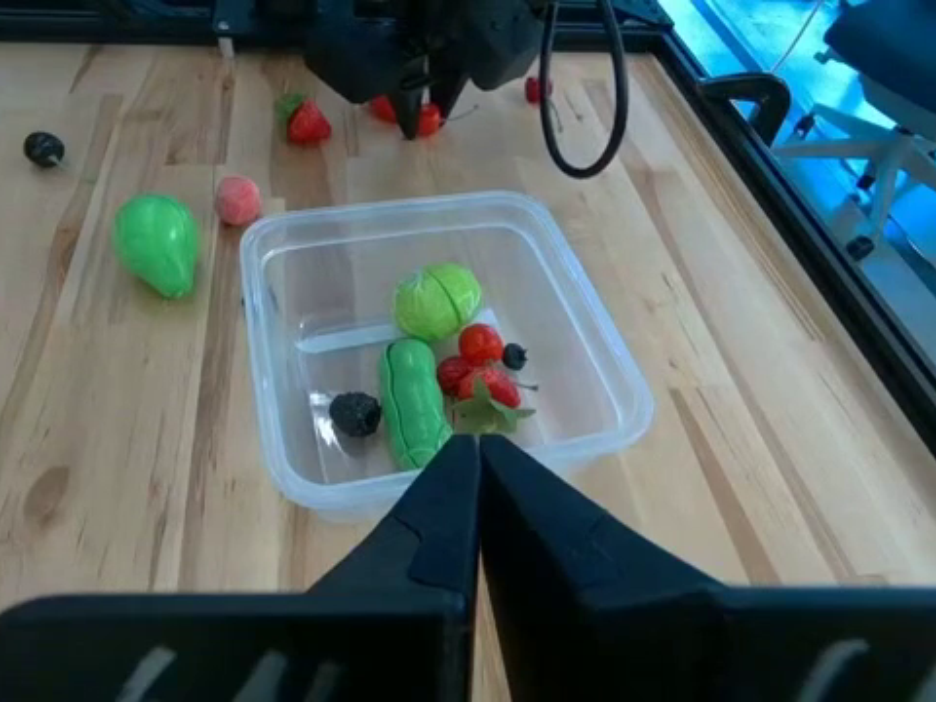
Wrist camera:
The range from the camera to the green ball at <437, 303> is 35.5 cm.
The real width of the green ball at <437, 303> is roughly 5.2 cm.
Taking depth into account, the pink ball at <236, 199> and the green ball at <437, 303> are 16.0 cm apart.
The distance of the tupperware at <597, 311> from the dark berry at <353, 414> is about 13.4 cm.
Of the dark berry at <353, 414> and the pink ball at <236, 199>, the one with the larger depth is the pink ball.
